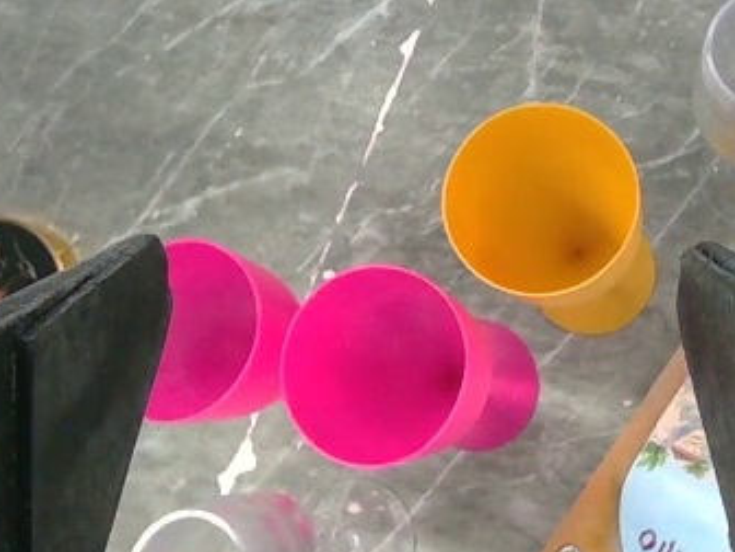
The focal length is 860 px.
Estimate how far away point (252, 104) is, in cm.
61.2
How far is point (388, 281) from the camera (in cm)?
37.8
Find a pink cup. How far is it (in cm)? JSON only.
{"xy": [392, 375], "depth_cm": 43.3}
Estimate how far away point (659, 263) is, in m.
0.499
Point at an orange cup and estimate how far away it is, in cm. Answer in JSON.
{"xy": [543, 211], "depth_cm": 43.7}
